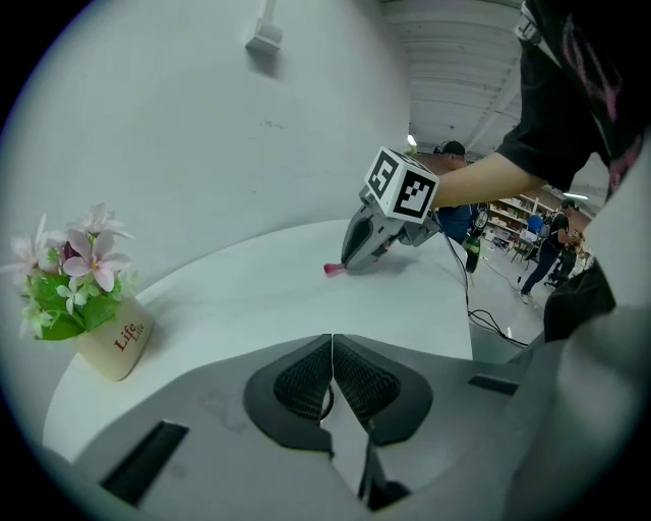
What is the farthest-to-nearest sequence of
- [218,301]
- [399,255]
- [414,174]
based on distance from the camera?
[399,255] > [218,301] > [414,174]

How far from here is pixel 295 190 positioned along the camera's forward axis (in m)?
0.492

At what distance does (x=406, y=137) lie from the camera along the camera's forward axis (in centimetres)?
137.3

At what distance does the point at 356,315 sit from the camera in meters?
0.206

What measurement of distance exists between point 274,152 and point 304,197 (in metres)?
0.195

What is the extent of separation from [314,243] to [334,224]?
0.579 ft

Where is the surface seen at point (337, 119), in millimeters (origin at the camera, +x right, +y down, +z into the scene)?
(39, -583, 506)

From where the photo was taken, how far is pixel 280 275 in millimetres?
277

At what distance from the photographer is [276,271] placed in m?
0.288

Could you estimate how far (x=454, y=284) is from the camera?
0.868 feet

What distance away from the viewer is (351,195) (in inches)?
31.63

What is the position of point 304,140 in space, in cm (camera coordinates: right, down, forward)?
(-7.8, -40.0, 43.8)

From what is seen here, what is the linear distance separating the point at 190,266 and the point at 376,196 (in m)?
0.403

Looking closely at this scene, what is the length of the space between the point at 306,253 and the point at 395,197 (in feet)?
0.769

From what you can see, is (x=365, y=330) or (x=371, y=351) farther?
(x=365, y=330)

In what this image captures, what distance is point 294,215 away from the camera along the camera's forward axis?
0.529 metres

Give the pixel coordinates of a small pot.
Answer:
[114,340]

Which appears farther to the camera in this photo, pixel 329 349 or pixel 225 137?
pixel 225 137
